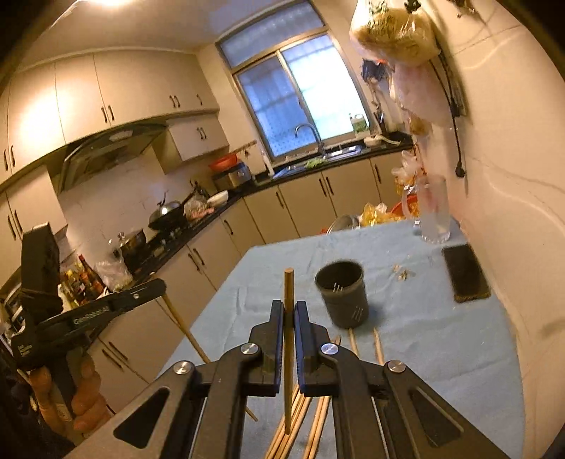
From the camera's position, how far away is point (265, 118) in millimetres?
1966

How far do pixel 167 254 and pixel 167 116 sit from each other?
3.780 feet

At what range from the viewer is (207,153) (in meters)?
1.836

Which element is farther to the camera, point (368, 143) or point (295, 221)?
point (295, 221)

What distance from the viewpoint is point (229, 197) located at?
170.5cm

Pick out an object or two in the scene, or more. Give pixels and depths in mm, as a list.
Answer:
- holder [343,297]: 314 mm

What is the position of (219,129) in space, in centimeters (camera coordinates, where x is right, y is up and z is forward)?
(-70.4, 125.9, 195.6)

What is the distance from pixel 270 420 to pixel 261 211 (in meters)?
1.679

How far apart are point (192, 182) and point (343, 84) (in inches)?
68.78

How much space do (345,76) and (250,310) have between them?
2.094 meters

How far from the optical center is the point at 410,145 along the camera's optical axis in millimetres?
1135

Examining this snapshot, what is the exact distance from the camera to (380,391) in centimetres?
6.2

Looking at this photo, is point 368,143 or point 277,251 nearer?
point 277,251

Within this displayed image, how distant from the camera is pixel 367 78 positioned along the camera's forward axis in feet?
4.133

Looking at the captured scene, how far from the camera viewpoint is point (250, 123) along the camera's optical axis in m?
1.927

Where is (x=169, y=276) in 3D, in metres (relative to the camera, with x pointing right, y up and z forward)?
(-0.650, -0.149, 1.084)

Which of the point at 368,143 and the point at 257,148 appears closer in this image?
the point at 368,143

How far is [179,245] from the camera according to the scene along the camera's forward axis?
3.849 ft
